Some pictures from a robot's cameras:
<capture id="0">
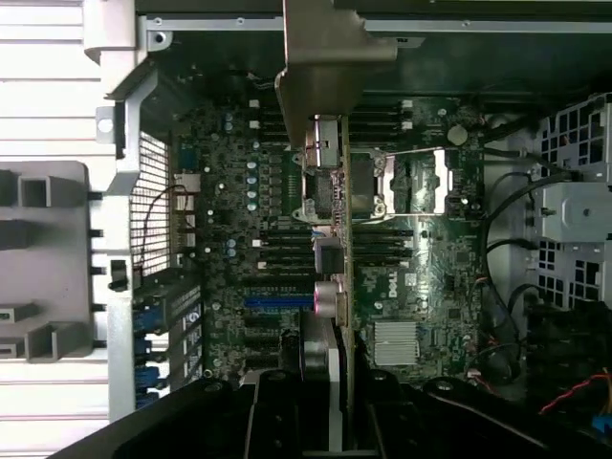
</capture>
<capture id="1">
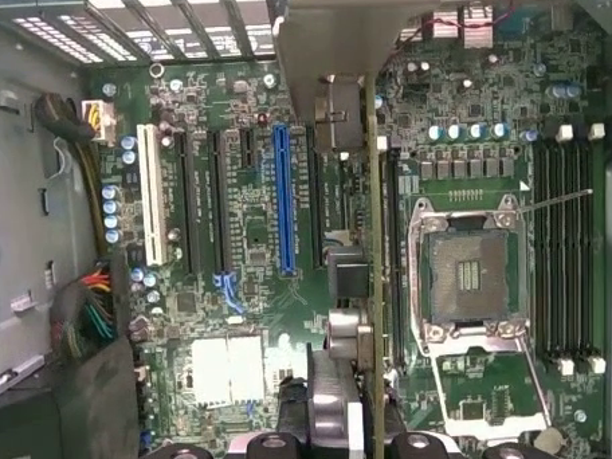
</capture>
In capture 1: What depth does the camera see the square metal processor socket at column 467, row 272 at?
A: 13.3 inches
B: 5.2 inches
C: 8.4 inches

A

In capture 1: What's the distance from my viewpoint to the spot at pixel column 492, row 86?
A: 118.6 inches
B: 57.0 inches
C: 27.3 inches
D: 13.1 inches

D

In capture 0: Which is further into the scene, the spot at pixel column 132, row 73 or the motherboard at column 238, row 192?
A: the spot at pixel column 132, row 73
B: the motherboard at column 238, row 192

B

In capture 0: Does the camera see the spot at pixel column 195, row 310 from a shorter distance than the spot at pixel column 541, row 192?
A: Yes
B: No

B

